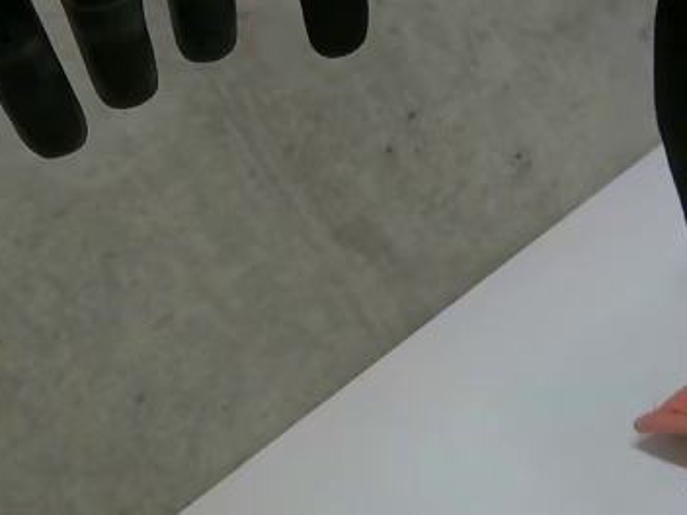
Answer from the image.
Relative to the spot at (x=104, y=326), how far back does the spot at (x=451, y=291) sit?
Options: 0.10 m | 0.38 m | 0.20 m | 0.05 m
0.10 m
Tell me the distance between the spot at (x=104, y=326) and the spot at (x=367, y=119).
Options: 0.29 m | 0.52 m | 0.17 m
0.29 m
For this photo, is the spot at (x=416, y=18) or the spot at (x=606, y=441) closer to the camera?
Options: the spot at (x=416, y=18) | the spot at (x=606, y=441)
the spot at (x=606, y=441)
Could you estimate how far the spot at (x=367, y=119) is from the camera?
Options: 0.42 m | 0.71 m
0.71 m
Let me know the depth of the spot at (x=563, y=295).
Options: 0.58 m | 0.83 m | 0.41 m
0.58 m
Looking at this photo, what's the depth of the spot at (x=568, y=166)?
Options: 0.78 m | 0.54 m
0.78 m
What's the as-the-crow-flies distance from the spot at (x=568, y=166) to the spot at (x=606, y=441)?
Options: 0.45 m | 0.98 m
0.45 m
